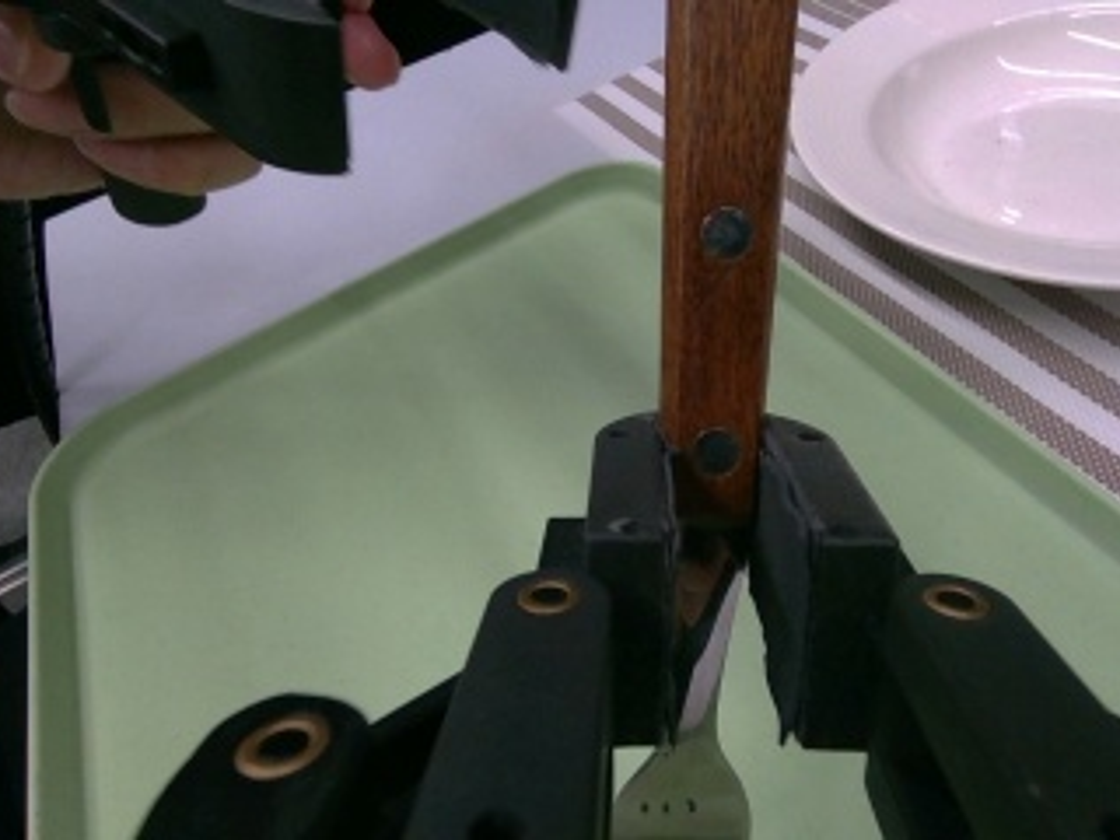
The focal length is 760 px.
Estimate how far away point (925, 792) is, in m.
0.065
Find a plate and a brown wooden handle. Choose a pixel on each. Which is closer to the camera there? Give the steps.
Plate: at (1083, 145), depth ≈ 28.6 cm
Brown wooden handle: at (729, 43), depth ≈ 7.2 cm
Depths: 7.2 < 28.6
Answer: brown wooden handle
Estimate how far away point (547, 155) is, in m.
0.372
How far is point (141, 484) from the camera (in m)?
0.277
